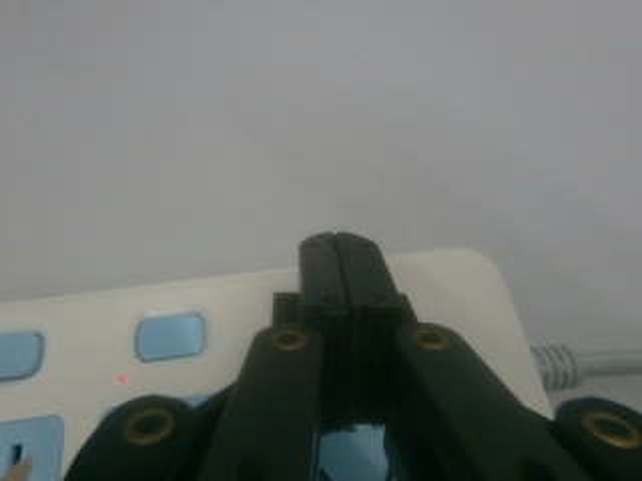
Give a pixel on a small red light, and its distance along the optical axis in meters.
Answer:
(121, 379), 0.106 meters

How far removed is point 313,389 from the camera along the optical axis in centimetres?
6.0

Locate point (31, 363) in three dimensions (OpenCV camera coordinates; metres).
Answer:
(-0.074, 0.031, 0.106)

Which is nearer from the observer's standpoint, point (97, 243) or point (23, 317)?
point (23, 317)

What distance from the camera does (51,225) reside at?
0.157m

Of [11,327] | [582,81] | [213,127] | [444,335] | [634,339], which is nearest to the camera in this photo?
[444,335]

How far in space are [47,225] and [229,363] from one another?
3.92 inches

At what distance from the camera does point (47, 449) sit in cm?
9.8

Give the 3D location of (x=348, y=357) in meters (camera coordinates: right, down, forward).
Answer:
(0.005, 0.021, 0.080)

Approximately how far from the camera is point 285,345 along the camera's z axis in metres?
0.071

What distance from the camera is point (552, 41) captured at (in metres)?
0.217

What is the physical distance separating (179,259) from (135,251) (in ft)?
0.055

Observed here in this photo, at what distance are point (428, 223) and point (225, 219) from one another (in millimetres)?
77

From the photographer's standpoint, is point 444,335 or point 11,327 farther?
point 11,327

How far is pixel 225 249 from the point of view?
15.8 centimetres

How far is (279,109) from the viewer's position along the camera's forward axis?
0.617ft

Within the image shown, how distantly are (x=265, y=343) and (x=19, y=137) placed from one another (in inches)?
6.58

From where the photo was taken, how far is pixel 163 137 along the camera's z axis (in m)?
0.178
